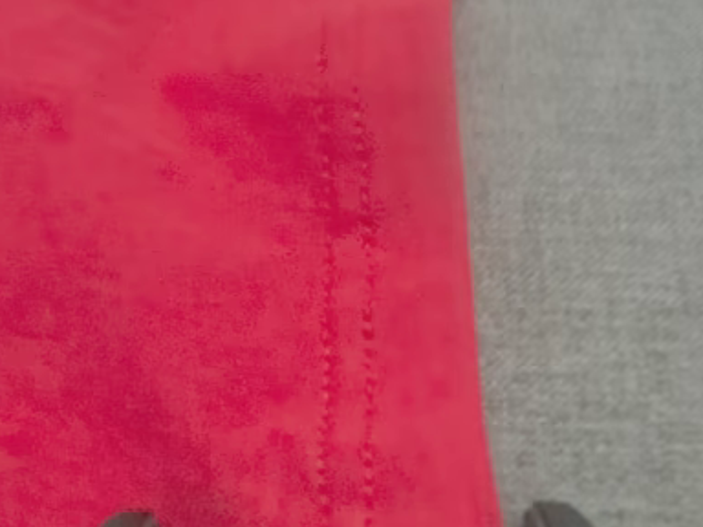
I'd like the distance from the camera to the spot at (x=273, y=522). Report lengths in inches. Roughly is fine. About 4 in.
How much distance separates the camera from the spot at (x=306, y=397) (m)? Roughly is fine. About 0.11 m.
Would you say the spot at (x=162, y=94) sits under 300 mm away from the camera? Yes.
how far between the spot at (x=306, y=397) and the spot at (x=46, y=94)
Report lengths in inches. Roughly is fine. About 2 in.
